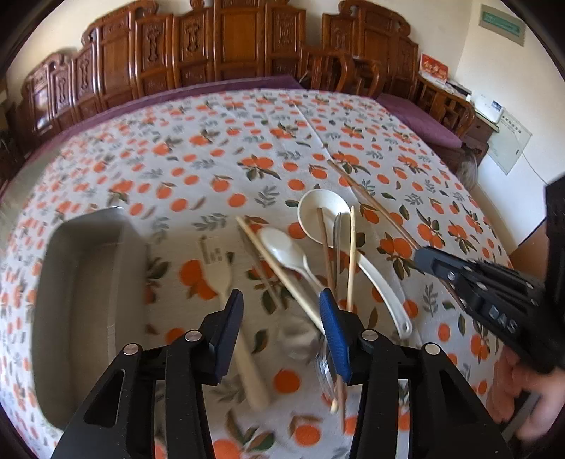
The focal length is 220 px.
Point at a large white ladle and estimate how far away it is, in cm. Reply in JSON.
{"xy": [330, 201], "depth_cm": 21.8}
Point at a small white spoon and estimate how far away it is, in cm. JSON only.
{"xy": [279, 244], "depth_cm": 19.8}
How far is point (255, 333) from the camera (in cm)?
16.5
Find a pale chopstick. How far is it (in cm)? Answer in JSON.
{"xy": [293, 287], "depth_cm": 18.0}
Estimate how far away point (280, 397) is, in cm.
13.6
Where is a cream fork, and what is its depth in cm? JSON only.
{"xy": [216, 270], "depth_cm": 19.2}
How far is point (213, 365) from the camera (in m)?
0.064
